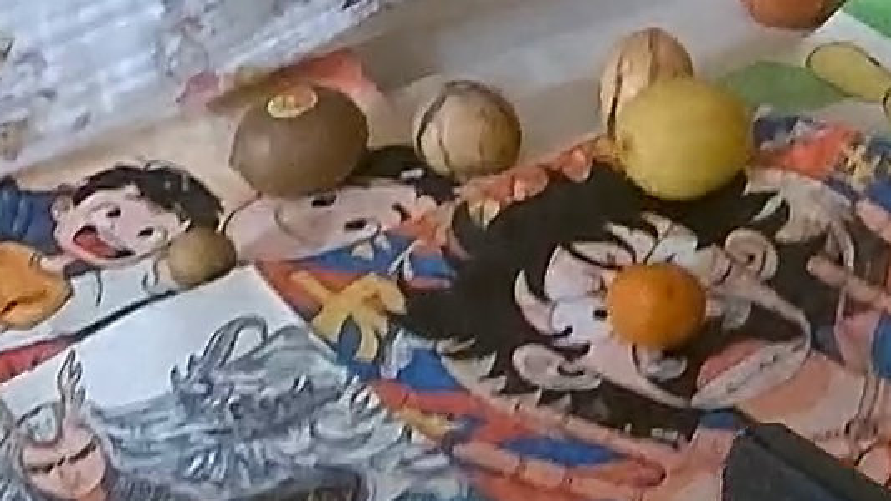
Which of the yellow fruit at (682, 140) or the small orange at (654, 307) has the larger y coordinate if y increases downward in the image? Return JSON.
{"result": "the small orange"}
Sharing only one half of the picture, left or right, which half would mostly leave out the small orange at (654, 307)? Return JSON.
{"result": "left"}
